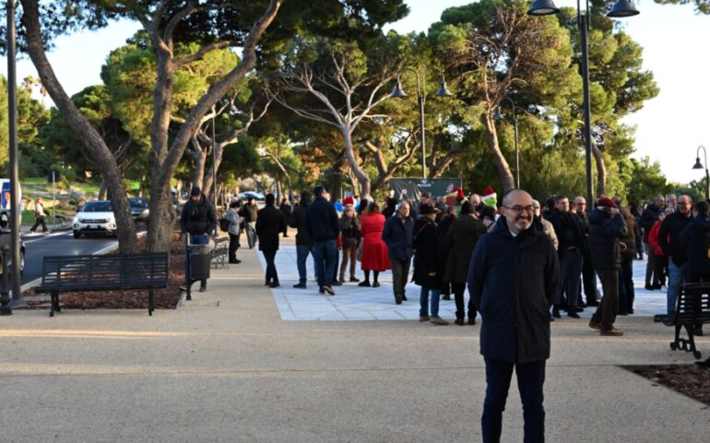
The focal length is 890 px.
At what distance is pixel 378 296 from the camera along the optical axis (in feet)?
47.0

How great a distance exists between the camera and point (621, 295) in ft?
38.2

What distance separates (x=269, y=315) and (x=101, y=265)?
97.9 inches

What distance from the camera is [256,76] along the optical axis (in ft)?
144

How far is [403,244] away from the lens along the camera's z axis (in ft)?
43.8

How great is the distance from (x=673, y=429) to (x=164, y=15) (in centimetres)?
1561

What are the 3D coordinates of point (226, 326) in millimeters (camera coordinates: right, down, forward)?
(-1543, 1256, 10680)

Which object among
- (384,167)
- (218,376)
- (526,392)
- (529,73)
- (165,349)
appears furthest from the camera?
(384,167)

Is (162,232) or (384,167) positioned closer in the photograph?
(162,232)

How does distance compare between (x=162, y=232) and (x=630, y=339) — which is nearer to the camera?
(x=630, y=339)

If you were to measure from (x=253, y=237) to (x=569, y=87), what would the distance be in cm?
1789

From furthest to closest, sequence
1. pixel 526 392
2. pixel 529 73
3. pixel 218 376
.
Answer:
1. pixel 529 73
2. pixel 218 376
3. pixel 526 392

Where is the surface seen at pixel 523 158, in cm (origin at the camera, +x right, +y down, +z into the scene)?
(955, -358, 5050)

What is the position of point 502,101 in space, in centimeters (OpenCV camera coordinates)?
(722, -587, 4344)

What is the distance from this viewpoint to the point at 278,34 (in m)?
20.2

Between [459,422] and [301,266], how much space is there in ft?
32.6

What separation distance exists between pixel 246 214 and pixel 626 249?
15.7 meters

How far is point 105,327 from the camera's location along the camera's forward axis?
1060cm

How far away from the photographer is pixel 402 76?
4219 cm

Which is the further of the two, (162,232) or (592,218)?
(162,232)

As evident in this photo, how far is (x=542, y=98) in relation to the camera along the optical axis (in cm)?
4125

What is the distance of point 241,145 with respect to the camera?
56.1 metres

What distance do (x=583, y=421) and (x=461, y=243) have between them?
15.6ft
